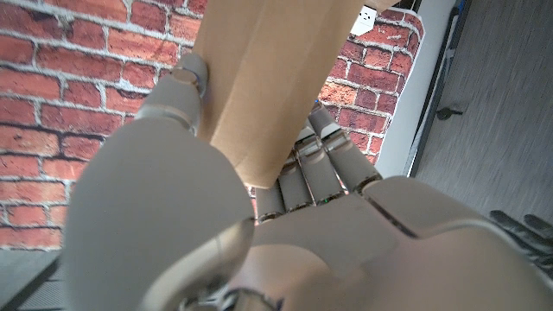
how far between the spot at (49, 243) and the spot at (370, 24)
In cm, please. Answer: roughly 114.5 cm
In this picture, how far from the camera is the spot at (370, 24)? In cm, please. Answer: About 57.4 cm.
Estimate depth: the spot at (479, 169). In cm, please. Answer: I'd estimate 135.4 cm.
When you look at this picture and think about how far things are from the camera, which would you say is nearer, the spot at (473, 186) or the spot at (63, 175)? Answer: Looks like the spot at (63, 175).
For this image, determine the depth of the spot at (110, 104). In cm, please. Answer: Close to 53.7 cm.
How far back from the lens is the spot at (49, 243)? In cm, please. Answer: Roughly 58.8 cm.
What is the direct line distance between the spot at (63, 175) and the spot at (473, 186)? In cm, please. Answer: It comes to 220.8 cm.
